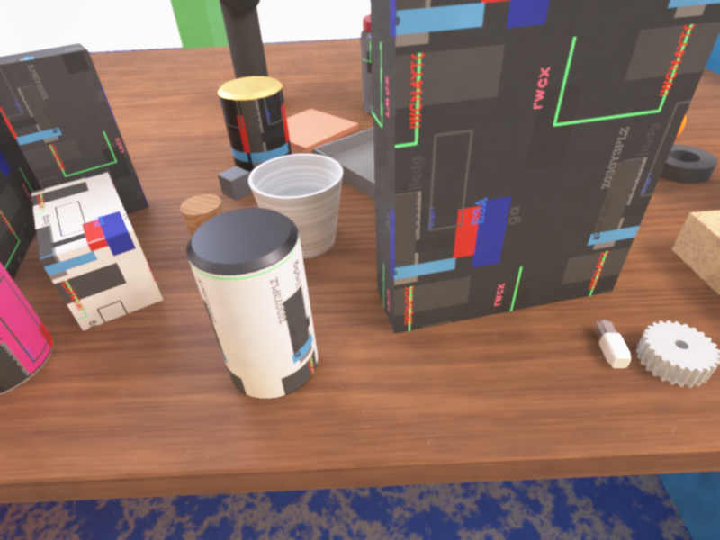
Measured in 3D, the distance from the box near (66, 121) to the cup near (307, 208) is 263 mm.
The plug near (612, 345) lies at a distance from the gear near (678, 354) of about 41 mm.
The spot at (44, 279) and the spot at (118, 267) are 130 mm apart.
